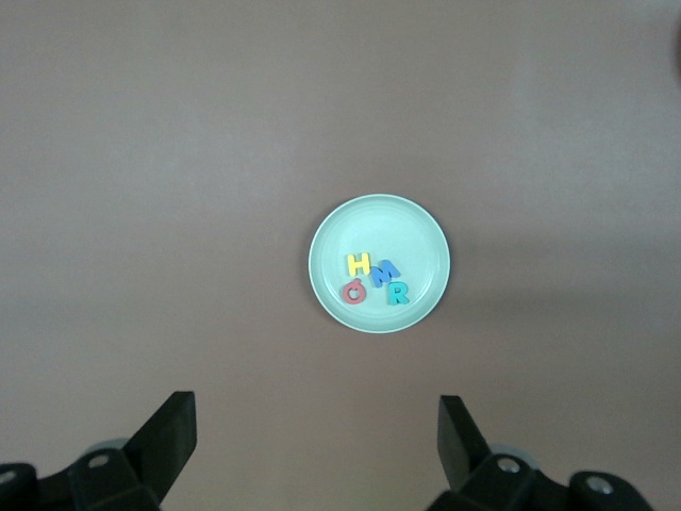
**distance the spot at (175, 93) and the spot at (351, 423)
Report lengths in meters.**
0.557 meters

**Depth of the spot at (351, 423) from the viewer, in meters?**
0.646 meters

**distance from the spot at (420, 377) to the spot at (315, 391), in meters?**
0.164 meters

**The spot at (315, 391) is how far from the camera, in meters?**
0.640 meters

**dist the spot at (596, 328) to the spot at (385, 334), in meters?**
0.318 meters

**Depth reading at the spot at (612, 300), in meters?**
0.611 meters

